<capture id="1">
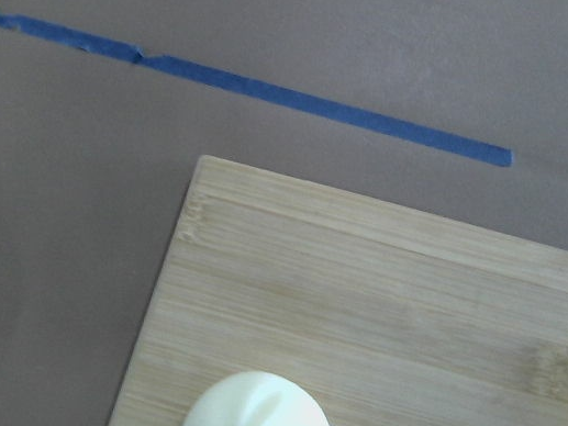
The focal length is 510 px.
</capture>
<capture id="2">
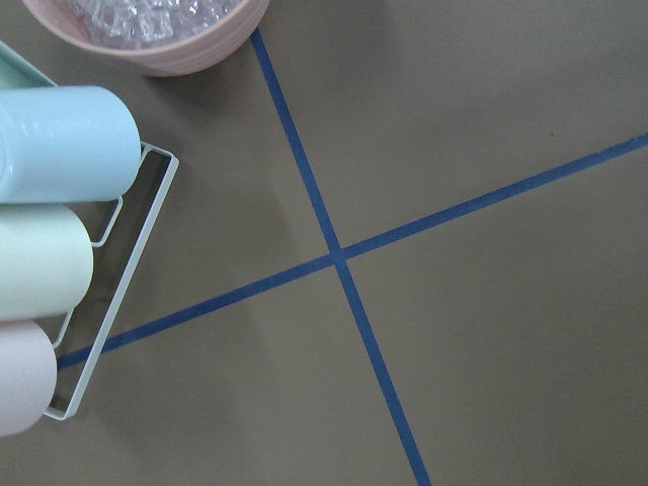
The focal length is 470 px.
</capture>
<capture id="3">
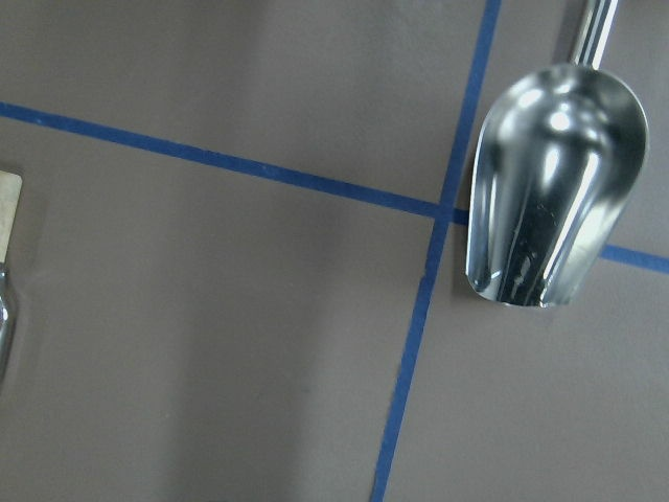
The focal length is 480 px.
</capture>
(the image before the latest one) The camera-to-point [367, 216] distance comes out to 397 millimetres.
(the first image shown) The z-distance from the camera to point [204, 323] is 214 millimetres.
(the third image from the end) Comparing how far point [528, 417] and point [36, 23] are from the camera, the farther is point [36, 23].
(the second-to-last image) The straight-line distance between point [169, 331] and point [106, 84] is 228 millimetres.
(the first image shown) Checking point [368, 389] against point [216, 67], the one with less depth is point [368, 389].
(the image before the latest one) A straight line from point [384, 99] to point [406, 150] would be 49 millimetres long.
